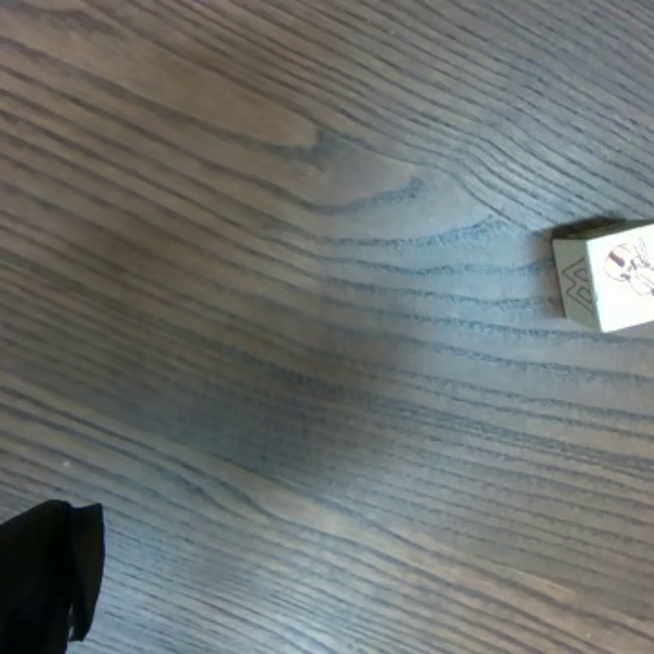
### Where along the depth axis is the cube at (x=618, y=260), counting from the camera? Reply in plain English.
The cube at (x=618, y=260) sits about 0.187 m away.

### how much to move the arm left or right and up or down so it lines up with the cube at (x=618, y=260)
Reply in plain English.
You'd go 0.079 m right and 0.009 m up.

